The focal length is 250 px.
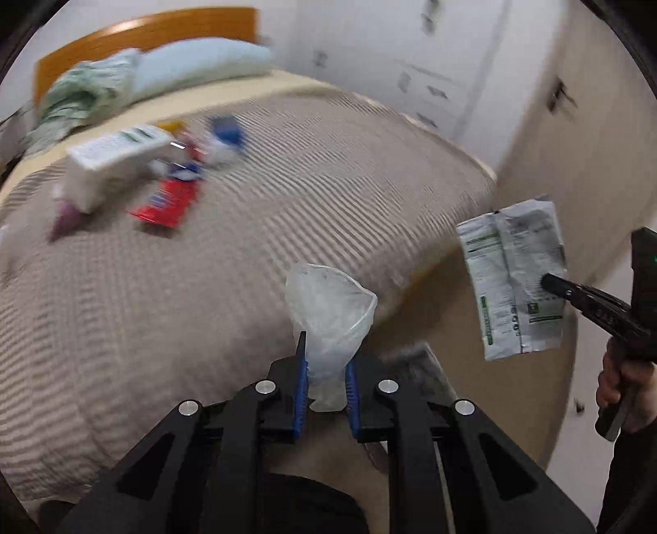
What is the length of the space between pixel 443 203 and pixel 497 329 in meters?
0.27

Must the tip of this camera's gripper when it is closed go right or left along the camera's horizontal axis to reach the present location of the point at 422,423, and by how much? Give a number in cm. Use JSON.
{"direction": "right", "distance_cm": 2.6}

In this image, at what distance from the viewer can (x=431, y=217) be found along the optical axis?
383 millimetres

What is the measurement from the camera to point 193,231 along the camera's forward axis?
0.26 meters

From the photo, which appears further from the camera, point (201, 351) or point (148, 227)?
point (148, 227)

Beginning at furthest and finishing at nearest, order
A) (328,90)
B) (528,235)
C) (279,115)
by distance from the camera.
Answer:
1. (328,90)
2. (279,115)
3. (528,235)

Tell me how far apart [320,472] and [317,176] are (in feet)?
2.14

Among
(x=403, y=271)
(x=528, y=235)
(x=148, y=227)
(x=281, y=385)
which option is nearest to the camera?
(x=281, y=385)

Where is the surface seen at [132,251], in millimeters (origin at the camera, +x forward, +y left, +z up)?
(225, 215, 29)

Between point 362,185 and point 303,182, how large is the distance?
0.326 feet

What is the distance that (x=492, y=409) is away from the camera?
64.6cm

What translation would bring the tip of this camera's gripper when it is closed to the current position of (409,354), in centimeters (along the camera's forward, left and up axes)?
(42.4, -19.8, -14.7)

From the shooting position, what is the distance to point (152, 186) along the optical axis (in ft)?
0.99

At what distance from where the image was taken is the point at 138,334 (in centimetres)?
17.5

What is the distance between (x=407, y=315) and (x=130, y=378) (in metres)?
0.81

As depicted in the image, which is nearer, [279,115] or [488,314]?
[488,314]

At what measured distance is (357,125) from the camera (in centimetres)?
62.5

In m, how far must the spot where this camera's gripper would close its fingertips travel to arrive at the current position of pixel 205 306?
0.13

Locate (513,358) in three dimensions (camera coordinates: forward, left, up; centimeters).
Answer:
(78.2, -76.9, -33.3)

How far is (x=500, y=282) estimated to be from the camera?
237 millimetres

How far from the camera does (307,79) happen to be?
104.5 cm

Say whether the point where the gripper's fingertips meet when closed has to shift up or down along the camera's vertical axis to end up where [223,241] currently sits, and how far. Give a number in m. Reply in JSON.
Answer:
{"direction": "up", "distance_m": 0.073}

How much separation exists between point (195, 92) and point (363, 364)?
117.9 centimetres

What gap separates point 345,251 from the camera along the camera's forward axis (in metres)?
0.29

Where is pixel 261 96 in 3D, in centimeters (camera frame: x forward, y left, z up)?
(70.1, 21.9, 62.7)

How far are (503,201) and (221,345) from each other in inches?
59.06

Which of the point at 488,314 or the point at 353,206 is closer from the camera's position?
the point at 488,314
